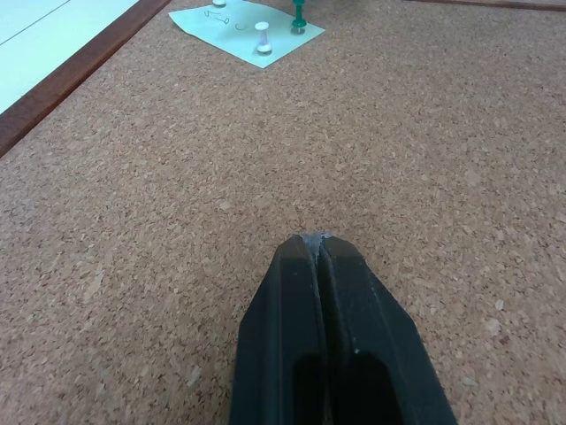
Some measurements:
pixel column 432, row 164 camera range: 127 millimetres.
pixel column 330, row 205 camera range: 118 millimetres.
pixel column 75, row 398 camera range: 86 millimetres.
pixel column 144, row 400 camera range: 86 millimetres.
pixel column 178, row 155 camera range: 134 millimetres.
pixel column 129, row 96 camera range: 157 millimetres.
